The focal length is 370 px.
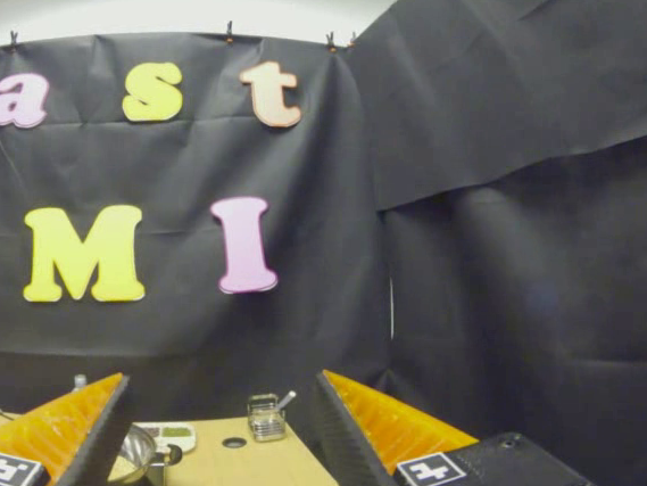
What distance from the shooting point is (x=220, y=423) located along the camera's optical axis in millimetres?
782

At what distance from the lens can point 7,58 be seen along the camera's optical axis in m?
0.827

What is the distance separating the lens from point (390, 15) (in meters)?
1.027

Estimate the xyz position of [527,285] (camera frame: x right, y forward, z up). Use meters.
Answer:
(0.442, 0.683, -0.097)

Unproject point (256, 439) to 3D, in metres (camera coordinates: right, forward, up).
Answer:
(-0.114, 0.684, -0.487)

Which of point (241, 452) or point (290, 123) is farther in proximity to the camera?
point (290, 123)

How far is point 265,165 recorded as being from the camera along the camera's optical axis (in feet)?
3.632

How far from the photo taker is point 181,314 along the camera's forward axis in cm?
94.0

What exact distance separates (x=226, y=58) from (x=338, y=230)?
0.852 metres

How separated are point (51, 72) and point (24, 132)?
1.005 ft

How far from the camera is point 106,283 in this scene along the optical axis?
0.889 metres

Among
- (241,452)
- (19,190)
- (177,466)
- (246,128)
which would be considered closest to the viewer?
(177,466)

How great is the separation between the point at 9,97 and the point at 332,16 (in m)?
1.547

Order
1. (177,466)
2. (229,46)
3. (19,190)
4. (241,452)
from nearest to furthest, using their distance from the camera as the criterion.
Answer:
(177,466) < (241,452) < (19,190) < (229,46)

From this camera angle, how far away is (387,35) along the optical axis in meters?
1.063

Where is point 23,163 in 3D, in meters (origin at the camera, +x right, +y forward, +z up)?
(-0.906, 0.823, 0.291)

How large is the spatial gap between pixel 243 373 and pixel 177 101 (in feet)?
3.334

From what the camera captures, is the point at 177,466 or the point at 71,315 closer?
the point at 177,466

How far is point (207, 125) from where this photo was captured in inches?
43.15

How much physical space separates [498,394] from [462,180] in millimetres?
572

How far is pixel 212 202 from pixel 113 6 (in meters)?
1.186

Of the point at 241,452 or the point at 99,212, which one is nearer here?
the point at 241,452

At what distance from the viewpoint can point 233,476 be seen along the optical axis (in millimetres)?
531
